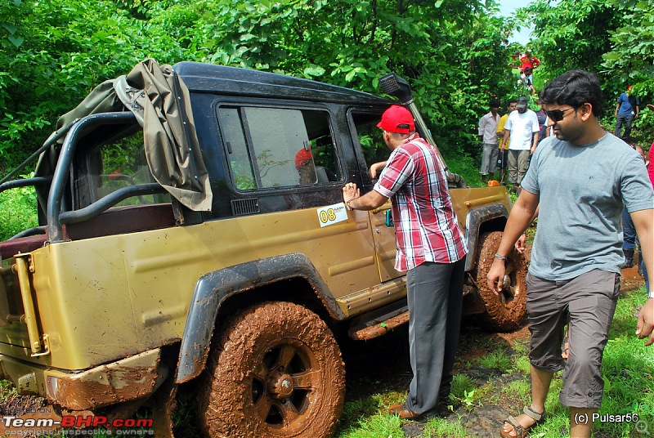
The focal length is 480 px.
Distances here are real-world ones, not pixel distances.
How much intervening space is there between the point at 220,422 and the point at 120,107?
1765 mm

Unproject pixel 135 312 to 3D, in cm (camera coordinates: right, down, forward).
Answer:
(-87, 42, 217)

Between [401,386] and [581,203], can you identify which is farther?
[401,386]

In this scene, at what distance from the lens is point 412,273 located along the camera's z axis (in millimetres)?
2842

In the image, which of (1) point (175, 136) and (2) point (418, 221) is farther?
(2) point (418, 221)

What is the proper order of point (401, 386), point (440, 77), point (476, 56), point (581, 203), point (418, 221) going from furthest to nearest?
point (476, 56), point (440, 77), point (401, 386), point (418, 221), point (581, 203)

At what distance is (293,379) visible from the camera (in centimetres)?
269

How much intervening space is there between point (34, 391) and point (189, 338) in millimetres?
773

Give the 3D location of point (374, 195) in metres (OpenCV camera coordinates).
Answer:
(0.28, -0.14, 2.81)

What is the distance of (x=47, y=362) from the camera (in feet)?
7.14

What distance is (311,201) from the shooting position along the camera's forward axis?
3035 mm

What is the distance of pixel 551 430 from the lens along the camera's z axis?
2.72m

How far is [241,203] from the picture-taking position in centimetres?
269

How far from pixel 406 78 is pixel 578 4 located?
910cm

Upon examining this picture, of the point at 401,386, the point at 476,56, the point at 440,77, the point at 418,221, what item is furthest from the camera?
the point at 476,56

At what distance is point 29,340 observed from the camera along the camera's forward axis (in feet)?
7.22

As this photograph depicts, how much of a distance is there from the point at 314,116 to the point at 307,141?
21 centimetres

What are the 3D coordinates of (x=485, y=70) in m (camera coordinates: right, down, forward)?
(3.85, -3.61, 11.67)

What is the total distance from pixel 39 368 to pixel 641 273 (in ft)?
19.8

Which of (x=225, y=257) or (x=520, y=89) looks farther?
(x=520, y=89)

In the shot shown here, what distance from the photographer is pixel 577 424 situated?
2273 mm

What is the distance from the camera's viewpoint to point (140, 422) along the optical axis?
2629 millimetres

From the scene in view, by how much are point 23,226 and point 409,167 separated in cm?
465
